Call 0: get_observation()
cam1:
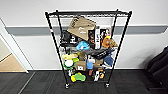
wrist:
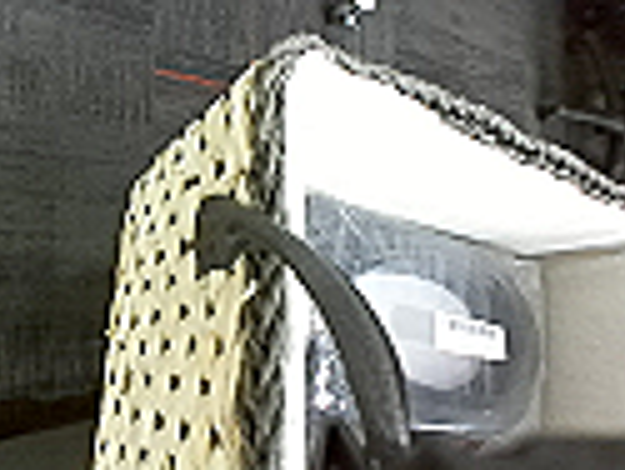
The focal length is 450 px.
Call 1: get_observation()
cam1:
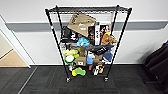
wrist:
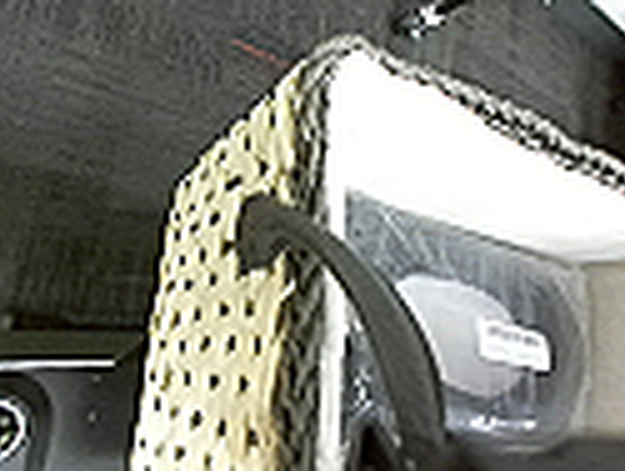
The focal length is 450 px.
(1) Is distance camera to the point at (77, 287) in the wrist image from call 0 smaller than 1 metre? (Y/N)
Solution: Y
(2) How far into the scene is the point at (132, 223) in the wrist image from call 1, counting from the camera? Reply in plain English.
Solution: The point at (132, 223) in the wrist image from call 1 sits about 0.72 metres away.
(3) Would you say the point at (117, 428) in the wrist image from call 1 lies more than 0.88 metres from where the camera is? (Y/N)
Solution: N
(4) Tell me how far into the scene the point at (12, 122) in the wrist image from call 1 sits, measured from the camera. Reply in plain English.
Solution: 0.63 metres, roughly.
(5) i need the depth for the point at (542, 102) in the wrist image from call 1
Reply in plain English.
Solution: Estimated at 1.46 metres.
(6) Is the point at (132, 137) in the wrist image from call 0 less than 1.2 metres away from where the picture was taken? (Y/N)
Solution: Y
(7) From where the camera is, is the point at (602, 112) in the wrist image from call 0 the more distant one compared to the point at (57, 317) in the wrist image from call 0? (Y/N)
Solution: Y
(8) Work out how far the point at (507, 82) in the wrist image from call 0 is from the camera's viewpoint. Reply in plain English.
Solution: Roughly 1.48 metres from the viewpoint.
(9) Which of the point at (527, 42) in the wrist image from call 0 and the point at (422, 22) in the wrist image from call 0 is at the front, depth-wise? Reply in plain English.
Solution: The point at (422, 22) in the wrist image from call 0 is closer.
